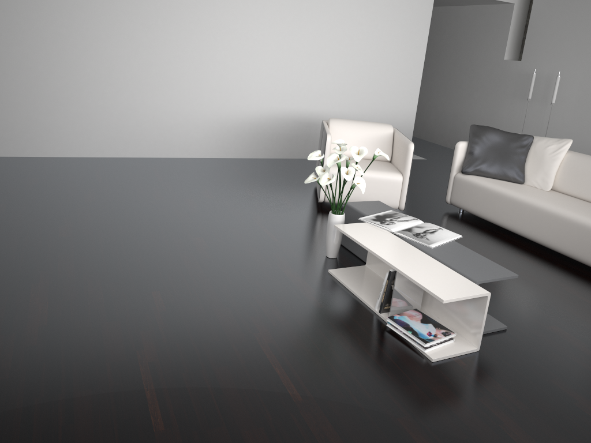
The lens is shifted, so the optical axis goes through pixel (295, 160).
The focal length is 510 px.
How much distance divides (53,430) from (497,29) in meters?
7.39

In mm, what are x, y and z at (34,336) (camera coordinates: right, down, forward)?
(-1139, 770, 2222)

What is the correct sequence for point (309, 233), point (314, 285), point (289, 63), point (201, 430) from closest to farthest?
point (201, 430)
point (314, 285)
point (309, 233)
point (289, 63)

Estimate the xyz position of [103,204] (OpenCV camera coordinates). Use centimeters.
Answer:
(-150, 34, 396)

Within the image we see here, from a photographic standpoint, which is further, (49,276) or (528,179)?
(528,179)

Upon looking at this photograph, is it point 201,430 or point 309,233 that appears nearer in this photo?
point 201,430

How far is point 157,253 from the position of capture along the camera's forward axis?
319 centimetres

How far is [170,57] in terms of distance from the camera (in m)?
5.42

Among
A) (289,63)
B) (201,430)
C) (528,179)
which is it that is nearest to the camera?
(201,430)

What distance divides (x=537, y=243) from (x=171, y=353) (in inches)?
125

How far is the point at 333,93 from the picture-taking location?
6.32 metres

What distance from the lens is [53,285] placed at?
2.66 meters

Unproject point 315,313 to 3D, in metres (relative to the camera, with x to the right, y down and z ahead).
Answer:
(0.10, 0.80, 2.67)

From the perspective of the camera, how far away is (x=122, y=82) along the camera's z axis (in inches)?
208

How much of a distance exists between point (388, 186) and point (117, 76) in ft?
9.80

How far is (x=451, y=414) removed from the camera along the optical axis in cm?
201

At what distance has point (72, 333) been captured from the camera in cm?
228

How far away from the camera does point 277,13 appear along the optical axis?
578cm

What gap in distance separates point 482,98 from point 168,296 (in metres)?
6.32

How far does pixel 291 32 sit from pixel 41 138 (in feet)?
9.57

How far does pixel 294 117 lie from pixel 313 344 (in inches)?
159

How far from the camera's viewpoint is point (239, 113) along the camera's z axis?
5.88 m

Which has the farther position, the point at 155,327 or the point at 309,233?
the point at 309,233
